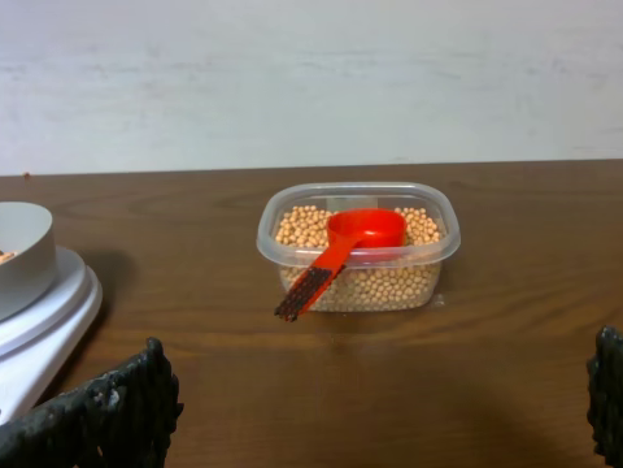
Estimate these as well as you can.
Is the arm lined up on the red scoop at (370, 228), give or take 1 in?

no

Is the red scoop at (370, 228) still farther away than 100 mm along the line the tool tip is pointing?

yes

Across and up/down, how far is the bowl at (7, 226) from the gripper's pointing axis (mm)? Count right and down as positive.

(-297, 65)

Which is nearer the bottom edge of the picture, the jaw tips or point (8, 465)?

point (8, 465)

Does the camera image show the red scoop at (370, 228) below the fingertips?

no

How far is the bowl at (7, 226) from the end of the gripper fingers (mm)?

383

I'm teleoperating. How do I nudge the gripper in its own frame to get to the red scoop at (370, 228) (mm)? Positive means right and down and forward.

(-4, 65, 233)

